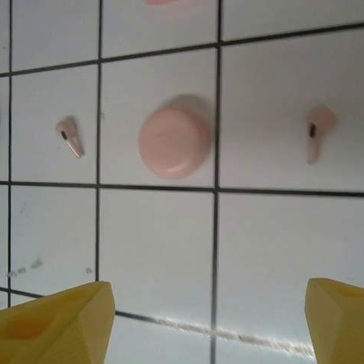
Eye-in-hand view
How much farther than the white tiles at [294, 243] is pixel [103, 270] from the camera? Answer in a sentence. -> Seen from the camera, pixel [103, 270] lies further off than the white tiles at [294, 243] by about 2.3 inches.
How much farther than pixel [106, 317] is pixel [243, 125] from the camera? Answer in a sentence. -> Seen from the camera, pixel [243, 125] lies further off than pixel [106, 317] by about 4.3 inches.
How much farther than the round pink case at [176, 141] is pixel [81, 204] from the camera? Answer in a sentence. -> Seen from the camera, pixel [81, 204] lies further off than the round pink case at [176, 141] by about 2.2 inches.
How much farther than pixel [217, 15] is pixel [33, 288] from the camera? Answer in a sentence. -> Seen from the camera, pixel [33, 288] lies further off than pixel [217, 15] by about 2.8 inches.
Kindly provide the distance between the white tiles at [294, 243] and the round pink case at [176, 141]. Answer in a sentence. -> distance from the white tiles at [294, 243] to the round pink case at [176, 141] is roughly 3.9 inches
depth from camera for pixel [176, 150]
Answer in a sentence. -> Measured from the camera, pixel [176, 150] is 7.8 inches away.
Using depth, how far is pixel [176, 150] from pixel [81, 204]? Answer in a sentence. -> Pixel [176, 150] and pixel [81, 204] are 4.1 inches apart.
